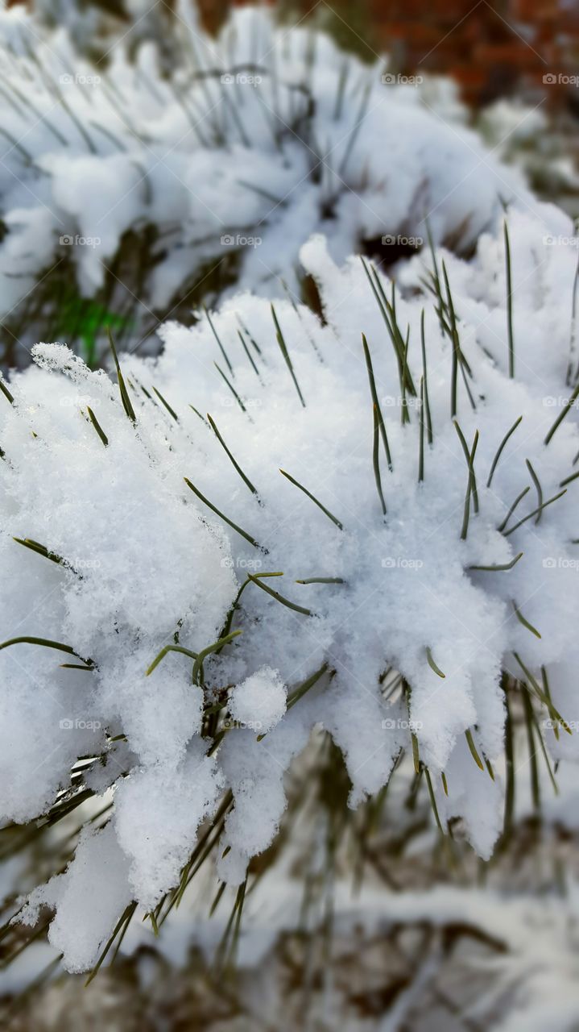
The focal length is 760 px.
Query: How far into the scene is the pine needle seen at (509, 301), counting from the camera?
Result: It's roughly 21.3 cm from the lens.
Query: How far does the camera sit from the spot at (273, 773)?
Result: The depth is 18.0 cm.
Query: Is it the case that the spot at (22, 418) is closer to the camera than the spot at (101, 135)?
Result: Yes
